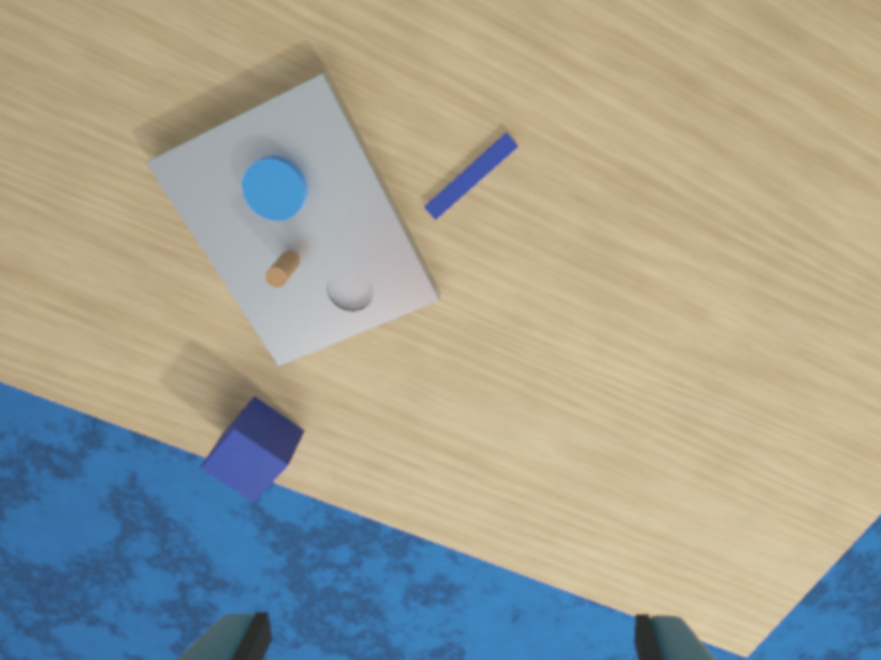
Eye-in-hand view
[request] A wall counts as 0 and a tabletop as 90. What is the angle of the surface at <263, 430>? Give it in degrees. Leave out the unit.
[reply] 0
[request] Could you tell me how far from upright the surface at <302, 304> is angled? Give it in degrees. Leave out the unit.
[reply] 90
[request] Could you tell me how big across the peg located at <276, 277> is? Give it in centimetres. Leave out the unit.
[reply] 1.3
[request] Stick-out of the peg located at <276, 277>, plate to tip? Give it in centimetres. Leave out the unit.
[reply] 3.1
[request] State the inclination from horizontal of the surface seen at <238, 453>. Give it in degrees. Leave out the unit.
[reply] 0
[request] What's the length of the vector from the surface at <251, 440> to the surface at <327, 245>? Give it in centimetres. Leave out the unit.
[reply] 14.3
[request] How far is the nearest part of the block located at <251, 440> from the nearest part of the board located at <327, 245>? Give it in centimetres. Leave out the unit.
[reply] 4.0
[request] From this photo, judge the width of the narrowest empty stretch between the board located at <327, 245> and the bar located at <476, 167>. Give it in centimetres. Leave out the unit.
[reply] 1.6
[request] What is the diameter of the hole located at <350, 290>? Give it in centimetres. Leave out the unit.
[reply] 3.0
